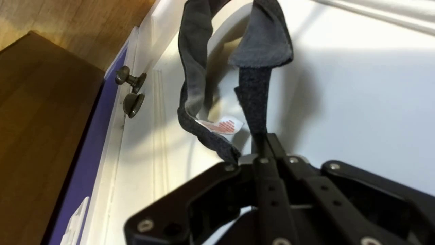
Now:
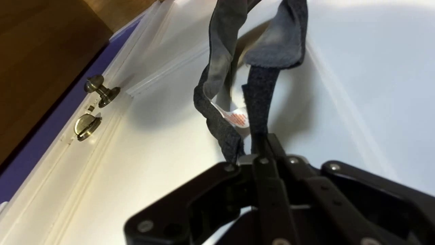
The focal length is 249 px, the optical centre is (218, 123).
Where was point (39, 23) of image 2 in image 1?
[42, 76]
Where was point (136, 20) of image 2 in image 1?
[124, 47]
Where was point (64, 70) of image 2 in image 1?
[78, 109]
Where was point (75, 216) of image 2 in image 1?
[167, 140]
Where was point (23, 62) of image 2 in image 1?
[42, 109]
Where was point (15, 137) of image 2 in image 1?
[61, 171]
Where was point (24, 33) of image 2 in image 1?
[33, 86]
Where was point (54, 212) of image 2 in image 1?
[144, 154]
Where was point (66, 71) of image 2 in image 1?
[80, 110]
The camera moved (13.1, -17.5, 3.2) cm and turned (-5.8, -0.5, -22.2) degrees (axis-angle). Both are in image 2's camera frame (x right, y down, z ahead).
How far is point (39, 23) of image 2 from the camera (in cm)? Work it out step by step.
In image 1: (42, 76)
Lens distortion: small
With the camera's turn undone = (42, 76) rotated by (5.8, 0.5, 22.2) degrees = (75, -15)
Disparity in y = -15 - 23 = -38 px
Pixels from centre = -15 - 123 = -138 px
Depth = (focal length * move down - pixels from centre * move ahead) / disparity = (249 * (-17.5) - (-138) * 3.2) / (-38) = (-4357.5 - (-441.6)) / (-38) = -3915.9 / (-38) = 103.0 cm
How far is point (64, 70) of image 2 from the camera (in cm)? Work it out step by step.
In image 1: (78, 109)
Lens distortion: small
With the camera's turn undone = (78, 109) rotated by (5.8, 0.5, 22.2) degrees = (99, 32)
Disparity in y = 32 - 70 = -38 px
Pixels from centre = 32 - 123 = -91 px
Depth = (focal length * move down - pixels from centre * move ahead) / disparity = (249 * (-17.5) - (-91) * 3.2) / (-38) = (-4357.5 - (-291.2)) / (-38) = -4066.3 / (-38) = 107.0 cm
